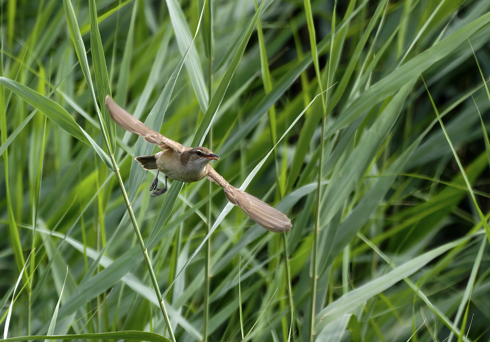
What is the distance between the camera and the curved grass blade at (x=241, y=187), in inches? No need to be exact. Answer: 30 in
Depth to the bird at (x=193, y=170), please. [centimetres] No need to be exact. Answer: 73 cm
